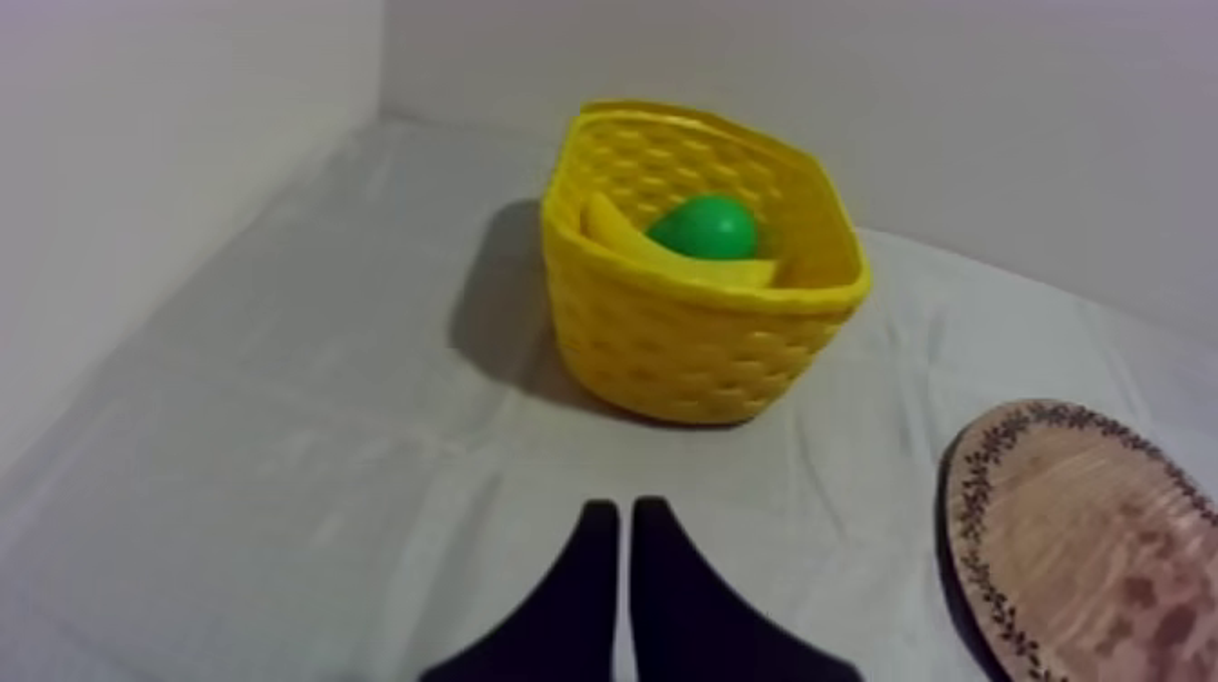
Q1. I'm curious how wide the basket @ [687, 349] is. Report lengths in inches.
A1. 6.8in

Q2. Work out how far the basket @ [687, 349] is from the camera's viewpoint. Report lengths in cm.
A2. 37.7cm

